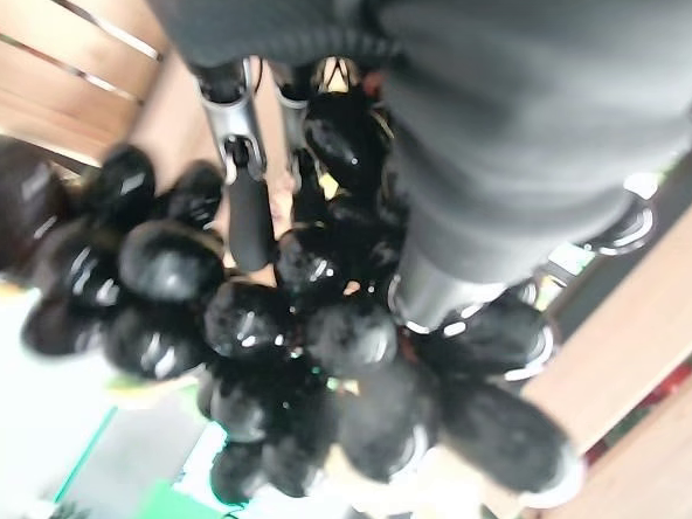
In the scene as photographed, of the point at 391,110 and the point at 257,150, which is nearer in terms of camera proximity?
the point at 391,110

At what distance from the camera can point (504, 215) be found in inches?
2.07

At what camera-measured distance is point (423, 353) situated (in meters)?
0.10

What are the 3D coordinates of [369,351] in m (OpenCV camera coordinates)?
(0.006, 0.023, 0.091)

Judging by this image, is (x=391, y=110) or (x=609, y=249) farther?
(x=609, y=249)

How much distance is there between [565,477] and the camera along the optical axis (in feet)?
0.26

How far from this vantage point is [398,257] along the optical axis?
0.10 m

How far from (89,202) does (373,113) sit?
9.8cm

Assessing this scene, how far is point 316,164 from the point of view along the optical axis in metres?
0.13

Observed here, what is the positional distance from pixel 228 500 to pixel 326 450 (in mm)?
36

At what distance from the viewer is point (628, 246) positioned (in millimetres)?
104

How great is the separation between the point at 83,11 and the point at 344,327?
60.5cm

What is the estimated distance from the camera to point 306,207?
13.0 cm

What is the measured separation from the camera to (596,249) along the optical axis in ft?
0.35

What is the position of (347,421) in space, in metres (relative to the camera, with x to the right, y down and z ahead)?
(0.000, 0.045, 0.098)

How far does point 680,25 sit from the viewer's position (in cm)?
3.6

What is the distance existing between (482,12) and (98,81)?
636 mm

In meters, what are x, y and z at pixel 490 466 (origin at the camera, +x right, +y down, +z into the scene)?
(0.036, 0.052, 0.088)

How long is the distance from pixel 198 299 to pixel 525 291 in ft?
0.31

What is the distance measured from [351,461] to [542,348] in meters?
0.06
